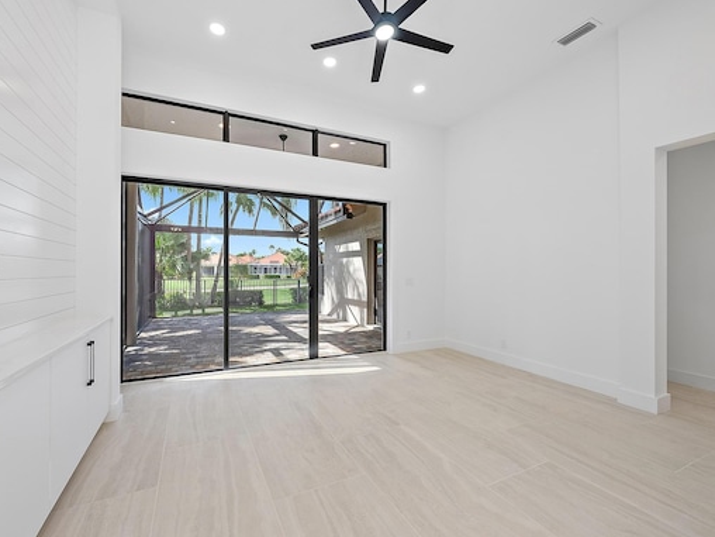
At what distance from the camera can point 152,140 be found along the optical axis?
3.36 meters

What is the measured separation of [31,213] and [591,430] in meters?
4.45

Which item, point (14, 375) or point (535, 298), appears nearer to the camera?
point (14, 375)

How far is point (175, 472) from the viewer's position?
187 centimetres

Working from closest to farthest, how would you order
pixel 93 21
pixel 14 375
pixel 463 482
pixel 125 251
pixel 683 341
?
1. pixel 14 375
2. pixel 463 482
3. pixel 93 21
4. pixel 125 251
5. pixel 683 341

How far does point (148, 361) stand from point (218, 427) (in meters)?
2.01

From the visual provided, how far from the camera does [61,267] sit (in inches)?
85.7

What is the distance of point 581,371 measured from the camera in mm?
3856

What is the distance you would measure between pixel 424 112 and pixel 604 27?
2.13m

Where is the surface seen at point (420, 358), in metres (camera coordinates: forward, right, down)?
(4.81, 0.89, 1.35)

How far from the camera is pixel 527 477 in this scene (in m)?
2.11

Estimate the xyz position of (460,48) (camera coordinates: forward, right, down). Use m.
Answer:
(3.73, 1.11, -2.45)

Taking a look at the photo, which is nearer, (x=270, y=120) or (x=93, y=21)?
(x=93, y=21)

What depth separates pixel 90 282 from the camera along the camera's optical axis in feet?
8.16

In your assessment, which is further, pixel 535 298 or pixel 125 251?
pixel 535 298

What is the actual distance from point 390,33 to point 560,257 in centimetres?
314

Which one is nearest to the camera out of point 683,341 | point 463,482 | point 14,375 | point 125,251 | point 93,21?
point 14,375

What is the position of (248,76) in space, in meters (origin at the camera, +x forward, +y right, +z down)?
(3.94, -1.43, -2.45)

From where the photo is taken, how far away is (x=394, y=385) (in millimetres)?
3644

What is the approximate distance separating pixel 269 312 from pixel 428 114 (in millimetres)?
3969

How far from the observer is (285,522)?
61.9 inches

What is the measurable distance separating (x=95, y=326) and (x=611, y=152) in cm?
507

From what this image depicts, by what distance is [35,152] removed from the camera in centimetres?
184
